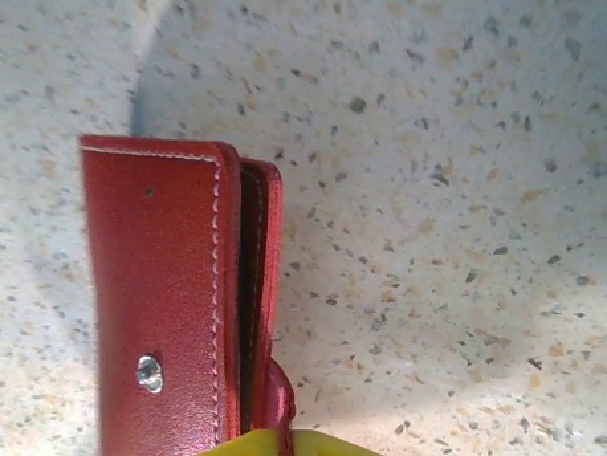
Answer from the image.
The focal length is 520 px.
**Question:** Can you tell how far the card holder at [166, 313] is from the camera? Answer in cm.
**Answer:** 11.5 centimeters

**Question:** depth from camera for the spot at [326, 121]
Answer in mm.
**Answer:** 122 millimeters

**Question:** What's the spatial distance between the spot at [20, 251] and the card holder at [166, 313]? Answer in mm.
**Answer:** 101 millimeters

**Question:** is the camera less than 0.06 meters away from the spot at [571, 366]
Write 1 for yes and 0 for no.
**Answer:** 0

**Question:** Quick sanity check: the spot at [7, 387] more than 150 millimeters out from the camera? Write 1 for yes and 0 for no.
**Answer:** 1

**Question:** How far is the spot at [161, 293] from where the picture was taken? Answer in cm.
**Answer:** 11.5 centimeters

